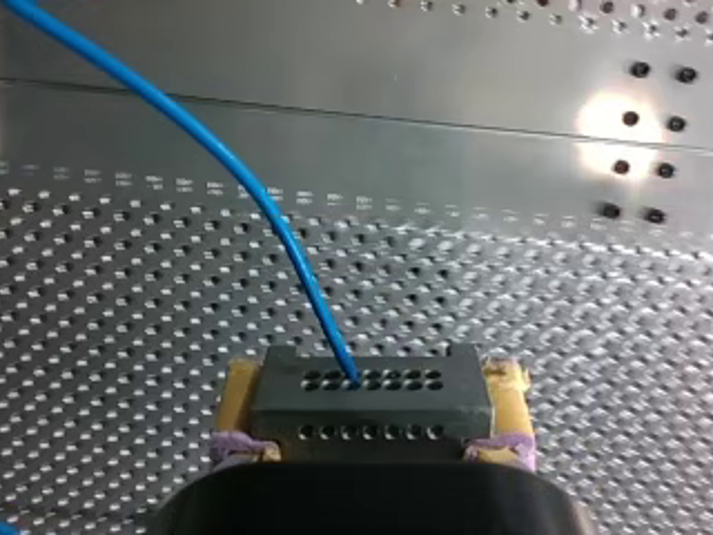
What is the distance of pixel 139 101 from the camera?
1.422ft

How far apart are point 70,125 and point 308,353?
0.218 m

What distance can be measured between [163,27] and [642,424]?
43.1 centimetres

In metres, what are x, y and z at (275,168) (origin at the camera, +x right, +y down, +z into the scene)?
(-0.054, -0.065, 0.445)

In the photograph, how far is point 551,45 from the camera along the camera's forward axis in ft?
1.385

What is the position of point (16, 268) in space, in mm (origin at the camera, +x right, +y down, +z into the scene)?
(-232, 1, 465)

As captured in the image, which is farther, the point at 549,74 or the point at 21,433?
the point at 21,433

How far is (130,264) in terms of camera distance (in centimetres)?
46.3

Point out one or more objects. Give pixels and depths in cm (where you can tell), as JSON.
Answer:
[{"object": "counter", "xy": [59, 335], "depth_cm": 47.9}, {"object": "blue cable", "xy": [272, 212]}]

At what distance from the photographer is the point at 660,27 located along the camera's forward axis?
1.375 feet

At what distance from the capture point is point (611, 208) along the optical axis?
0.450m

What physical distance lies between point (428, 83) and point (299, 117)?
85 millimetres

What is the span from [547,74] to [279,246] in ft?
0.675

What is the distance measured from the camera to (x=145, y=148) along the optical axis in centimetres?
44.1

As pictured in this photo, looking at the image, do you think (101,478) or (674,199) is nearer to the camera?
(674,199)

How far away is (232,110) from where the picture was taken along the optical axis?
43.4 cm

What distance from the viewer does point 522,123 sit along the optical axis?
436 mm

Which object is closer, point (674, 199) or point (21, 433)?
point (674, 199)
